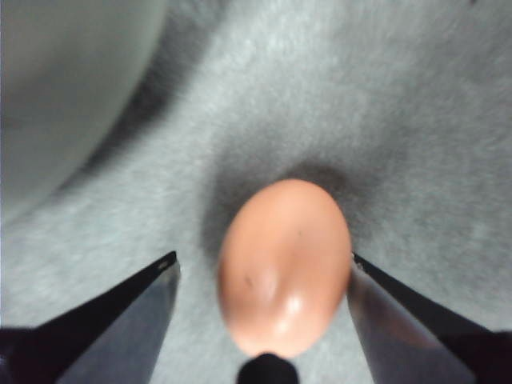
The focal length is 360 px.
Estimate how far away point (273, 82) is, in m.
0.14
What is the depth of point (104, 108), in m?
0.11
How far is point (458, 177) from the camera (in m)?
0.14
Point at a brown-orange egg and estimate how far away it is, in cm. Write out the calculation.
Position in the image: (285, 260)
Edges: (218, 265), (349, 271)
Size in pixels = √((349 − 218)² + (271 − 265)²) = 131 px
Physical size ≈ 4.2 cm
Depth = focal length × physical size ÷ size in pixels = 360 × 4.2 ÷ 131 = 11.5 cm
